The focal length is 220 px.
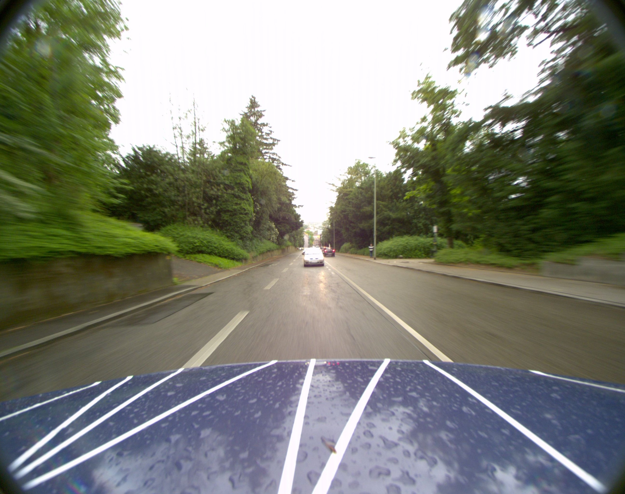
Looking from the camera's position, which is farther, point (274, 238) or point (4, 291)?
point (274, 238)

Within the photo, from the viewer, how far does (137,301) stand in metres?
7.44

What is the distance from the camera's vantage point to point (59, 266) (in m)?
5.38

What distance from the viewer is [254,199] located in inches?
967

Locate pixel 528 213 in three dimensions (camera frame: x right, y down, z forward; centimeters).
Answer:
(864, -145, 883)

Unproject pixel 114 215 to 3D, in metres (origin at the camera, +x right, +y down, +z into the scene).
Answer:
(-27.96, -4.84, 30.82)

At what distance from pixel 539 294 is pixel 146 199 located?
26336mm

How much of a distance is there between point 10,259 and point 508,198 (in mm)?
15370

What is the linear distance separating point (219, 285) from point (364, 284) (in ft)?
23.0

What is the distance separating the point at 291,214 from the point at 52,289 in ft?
128

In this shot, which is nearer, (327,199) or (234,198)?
(234,198)

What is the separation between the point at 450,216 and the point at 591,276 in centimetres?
966

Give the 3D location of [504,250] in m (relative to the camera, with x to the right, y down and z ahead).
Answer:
(9.58, 0.05, 11.00)

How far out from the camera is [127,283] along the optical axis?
7.37 metres

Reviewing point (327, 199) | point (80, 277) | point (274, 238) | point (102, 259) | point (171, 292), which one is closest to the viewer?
point (80, 277)

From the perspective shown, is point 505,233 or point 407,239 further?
point 407,239

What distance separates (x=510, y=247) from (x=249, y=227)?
20.0 m

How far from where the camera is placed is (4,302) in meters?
4.37

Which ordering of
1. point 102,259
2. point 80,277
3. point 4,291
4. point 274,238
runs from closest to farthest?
1. point 4,291
2. point 80,277
3. point 102,259
4. point 274,238

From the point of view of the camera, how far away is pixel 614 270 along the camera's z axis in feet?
19.6

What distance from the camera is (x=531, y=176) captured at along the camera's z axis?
7.94 metres

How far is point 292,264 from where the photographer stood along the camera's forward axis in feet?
69.5

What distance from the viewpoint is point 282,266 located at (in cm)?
2060
